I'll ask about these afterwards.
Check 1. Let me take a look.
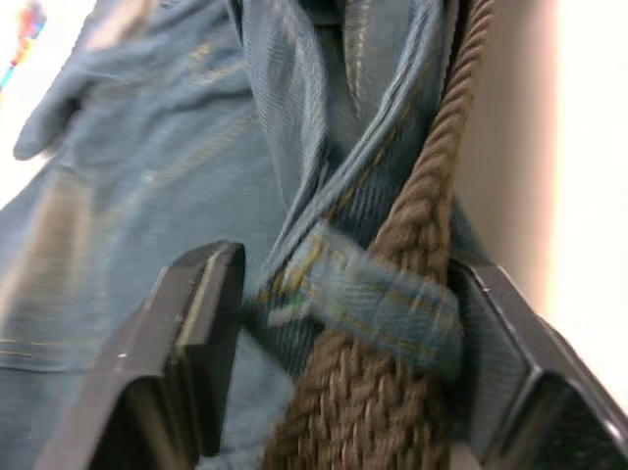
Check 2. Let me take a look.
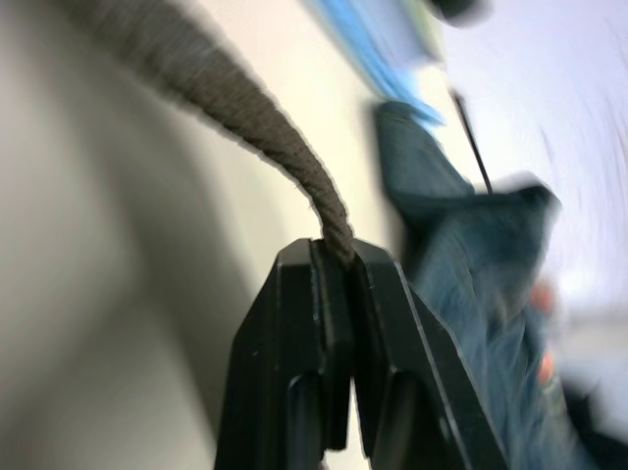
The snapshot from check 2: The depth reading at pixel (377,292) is 6.6 cm.
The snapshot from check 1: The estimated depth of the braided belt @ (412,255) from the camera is 6.7 cm.
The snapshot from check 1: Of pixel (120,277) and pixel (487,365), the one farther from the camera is pixel (120,277).
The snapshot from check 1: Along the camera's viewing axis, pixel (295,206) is 9.1 cm out.
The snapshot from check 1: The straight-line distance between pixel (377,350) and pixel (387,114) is 4.8 cm.
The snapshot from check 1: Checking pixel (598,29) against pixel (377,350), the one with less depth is pixel (377,350).
